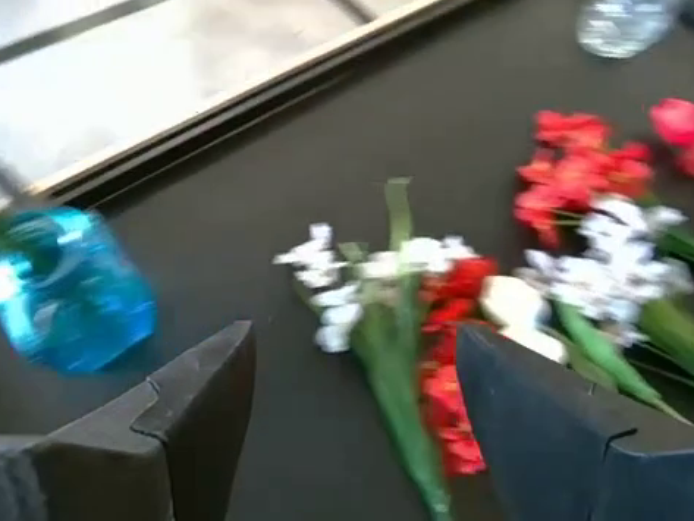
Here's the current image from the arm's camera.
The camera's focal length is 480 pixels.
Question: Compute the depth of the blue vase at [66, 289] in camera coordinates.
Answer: 24.8 cm

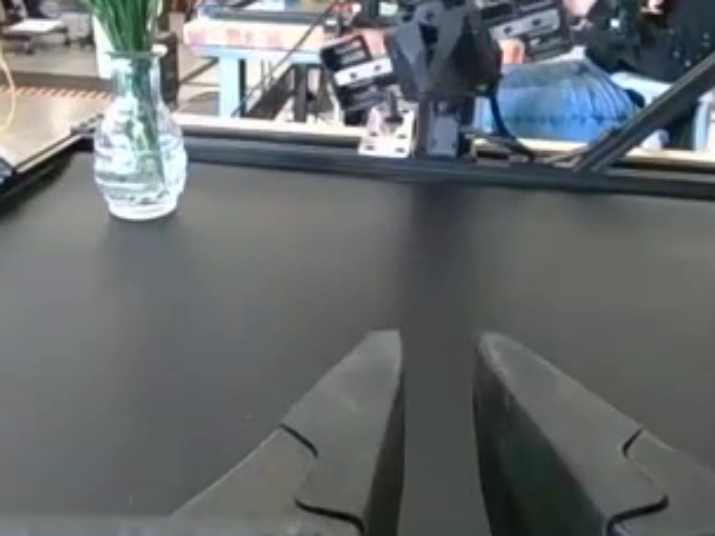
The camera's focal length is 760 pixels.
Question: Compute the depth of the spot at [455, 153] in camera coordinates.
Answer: 74.1 cm

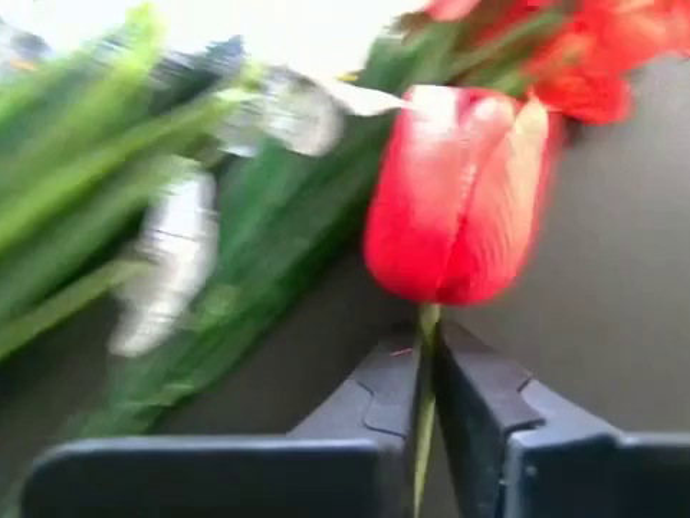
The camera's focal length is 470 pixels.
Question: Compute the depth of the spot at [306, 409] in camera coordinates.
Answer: 10.4 cm

